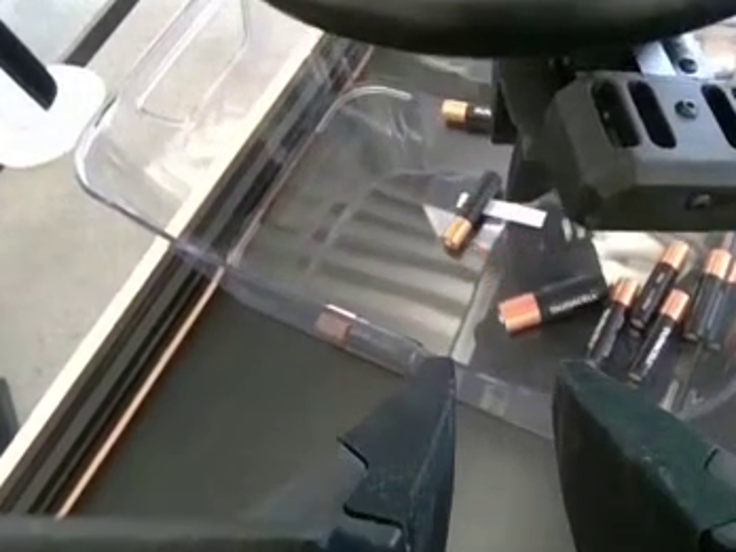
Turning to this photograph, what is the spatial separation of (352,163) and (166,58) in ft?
0.368

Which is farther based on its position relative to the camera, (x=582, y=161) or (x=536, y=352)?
(x=536, y=352)

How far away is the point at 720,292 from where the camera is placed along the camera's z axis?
283 mm

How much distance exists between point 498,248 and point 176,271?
161mm

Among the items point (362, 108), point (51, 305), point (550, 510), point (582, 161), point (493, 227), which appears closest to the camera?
point (582, 161)

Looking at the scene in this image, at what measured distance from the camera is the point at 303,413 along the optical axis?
0.321m

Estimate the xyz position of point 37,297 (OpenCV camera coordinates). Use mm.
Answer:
(-670, 43, 1476)

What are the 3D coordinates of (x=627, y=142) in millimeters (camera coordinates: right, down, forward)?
(58, -30, 147)

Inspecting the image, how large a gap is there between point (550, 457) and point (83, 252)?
1391 mm

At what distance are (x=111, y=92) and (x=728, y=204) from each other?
1749 mm

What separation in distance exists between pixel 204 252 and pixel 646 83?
25.5 cm

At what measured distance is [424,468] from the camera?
0.068m

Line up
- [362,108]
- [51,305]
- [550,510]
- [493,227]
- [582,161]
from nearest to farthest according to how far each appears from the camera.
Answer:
[582,161] < [550,510] < [493,227] < [362,108] < [51,305]

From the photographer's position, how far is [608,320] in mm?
292

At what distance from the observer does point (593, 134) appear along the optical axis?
0.488ft

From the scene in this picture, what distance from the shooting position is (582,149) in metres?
0.149

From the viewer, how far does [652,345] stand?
282mm

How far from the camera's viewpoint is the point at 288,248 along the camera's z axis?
0.361 meters

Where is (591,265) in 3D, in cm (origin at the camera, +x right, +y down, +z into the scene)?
(10.5, -0.5, 31.1)

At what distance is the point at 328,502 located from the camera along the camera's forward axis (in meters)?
0.062

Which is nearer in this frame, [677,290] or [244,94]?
[677,290]

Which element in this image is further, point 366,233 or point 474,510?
point 366,233

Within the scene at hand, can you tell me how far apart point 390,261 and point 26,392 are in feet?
4.083
